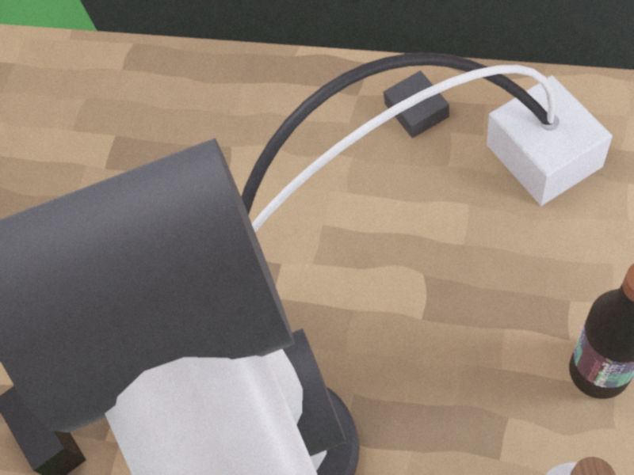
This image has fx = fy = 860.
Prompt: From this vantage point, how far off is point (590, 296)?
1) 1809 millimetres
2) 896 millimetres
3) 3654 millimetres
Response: 2

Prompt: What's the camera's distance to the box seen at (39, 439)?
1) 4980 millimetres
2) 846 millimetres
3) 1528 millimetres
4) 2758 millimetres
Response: 2

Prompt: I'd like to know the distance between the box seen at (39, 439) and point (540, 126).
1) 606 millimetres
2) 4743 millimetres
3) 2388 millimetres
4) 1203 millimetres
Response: 1

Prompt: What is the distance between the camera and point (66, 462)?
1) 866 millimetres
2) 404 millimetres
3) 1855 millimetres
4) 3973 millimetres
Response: 1

